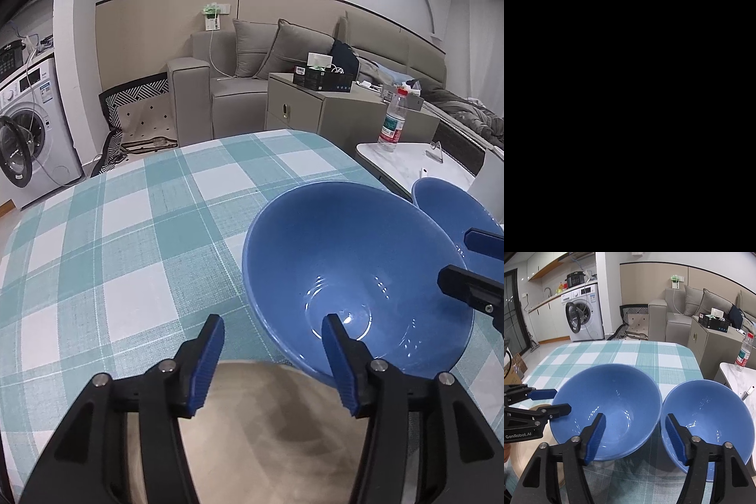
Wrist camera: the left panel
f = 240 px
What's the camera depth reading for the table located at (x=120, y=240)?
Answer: Approx. 0.268 m.
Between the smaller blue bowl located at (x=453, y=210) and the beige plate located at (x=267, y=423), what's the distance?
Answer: Approx. 0.332 m.
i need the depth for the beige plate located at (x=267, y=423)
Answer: Approx. 0.144 m.
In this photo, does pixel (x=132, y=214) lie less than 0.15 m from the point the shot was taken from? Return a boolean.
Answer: False
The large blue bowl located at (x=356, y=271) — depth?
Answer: Approx. 0.201 m.
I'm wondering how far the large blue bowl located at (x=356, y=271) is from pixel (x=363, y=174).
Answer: Approx. 0.245 m.
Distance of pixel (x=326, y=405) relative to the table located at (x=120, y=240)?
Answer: Approx. 0.283 m.
